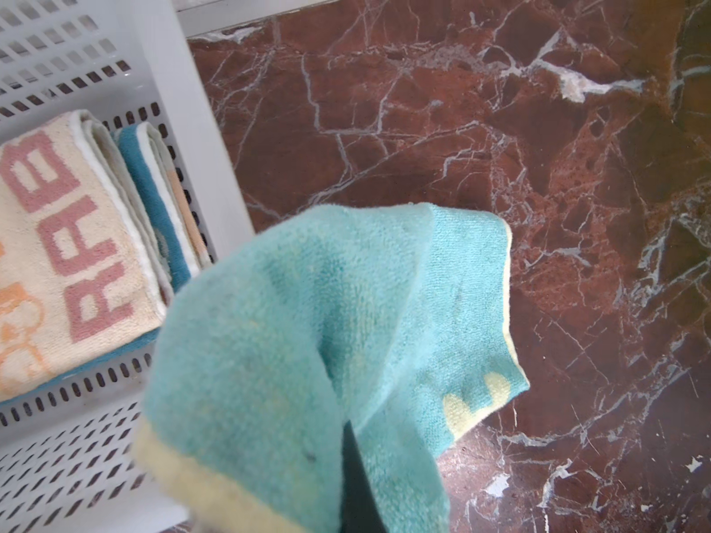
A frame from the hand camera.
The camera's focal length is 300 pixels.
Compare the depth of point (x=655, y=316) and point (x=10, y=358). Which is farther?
point (x=655, y=316)
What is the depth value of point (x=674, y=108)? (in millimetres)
255
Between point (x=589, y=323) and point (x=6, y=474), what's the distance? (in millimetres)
413
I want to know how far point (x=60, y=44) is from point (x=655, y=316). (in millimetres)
447
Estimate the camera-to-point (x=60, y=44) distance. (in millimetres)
159
